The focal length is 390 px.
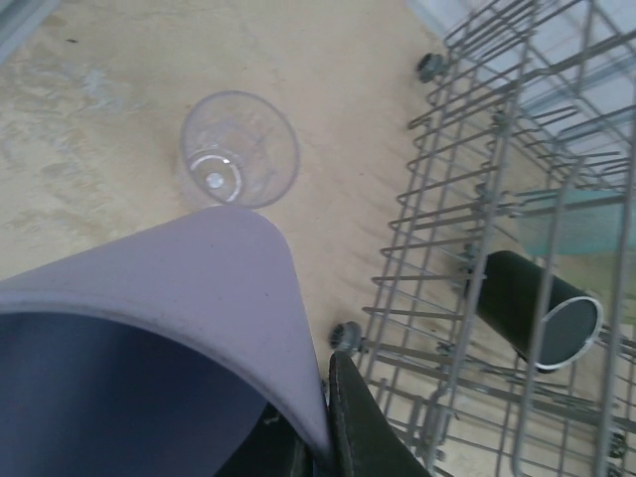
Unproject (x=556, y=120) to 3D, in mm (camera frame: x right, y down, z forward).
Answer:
(377, -179, 597)

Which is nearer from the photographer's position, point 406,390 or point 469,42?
point 406,390

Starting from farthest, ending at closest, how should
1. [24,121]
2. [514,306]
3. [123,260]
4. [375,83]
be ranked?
1. [375,83]
2. [514,306]
3. [24,121]
4. [123,260]

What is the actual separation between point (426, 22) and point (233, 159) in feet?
1.117

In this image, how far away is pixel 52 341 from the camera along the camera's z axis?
0.109 m

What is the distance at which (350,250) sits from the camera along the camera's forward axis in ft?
1.310

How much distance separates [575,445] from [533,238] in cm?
32.1

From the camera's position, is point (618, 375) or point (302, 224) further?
point (618, 375)

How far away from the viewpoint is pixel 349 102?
1.389ft

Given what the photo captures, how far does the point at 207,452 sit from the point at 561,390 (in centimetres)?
57.3

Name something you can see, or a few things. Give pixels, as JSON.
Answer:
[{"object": "pale purple cup", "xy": [200, 299]}, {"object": "clear cup", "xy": [239, 149]}]

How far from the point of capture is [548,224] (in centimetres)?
41.1

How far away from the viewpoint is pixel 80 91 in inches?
11.94

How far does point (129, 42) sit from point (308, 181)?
197mm

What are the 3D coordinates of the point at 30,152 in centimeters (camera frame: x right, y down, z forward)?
(-20.9, -6.2, 28.3)

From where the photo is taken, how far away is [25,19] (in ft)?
0.965

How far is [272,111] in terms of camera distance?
0.929 ft

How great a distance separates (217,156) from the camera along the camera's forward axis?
0.347m
